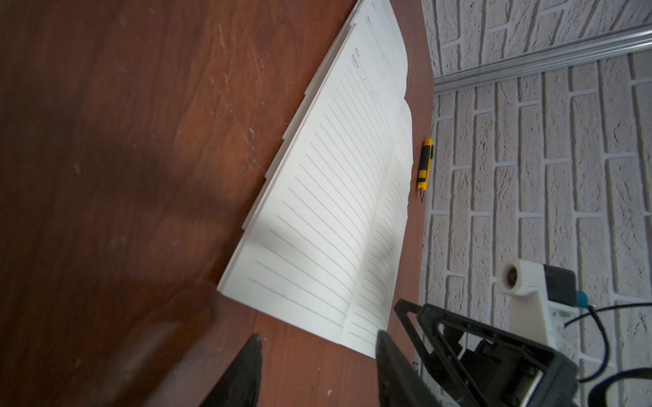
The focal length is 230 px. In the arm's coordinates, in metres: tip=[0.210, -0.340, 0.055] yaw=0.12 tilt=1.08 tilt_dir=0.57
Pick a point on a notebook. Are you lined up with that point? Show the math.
Notebook: at (335, 211)
Spot straight below the gripper: (251, 312)
Gap right in the picture ≈ 0.070 m
Gap up in the picture ≈ 0.043 m
Picture right, in the arm's axes = (cos(yaw), sin(yaw)) = (cos(0.12), sin(0.12)) = (0.993, 0.120)
Picture up, in the arm's axes = (-sin(yaw), cos(yaw)) = (-0.120, 0.993)
Move = gap right · picture right + gap up · picture up = 0.070 · (0.993, 0.120) + 0.043 · (-0.120, 0.993) = (0.064, 0.051) m
New position = tip + move = (0.210, -0.340) + (0.064, 0.051) = (0.274, -0.289) m
Length of the move = √(0.064² + 0.051²) = 0.082 m
Lined up (within 0.02 m)? 0.082 ≥ 0.02, so no
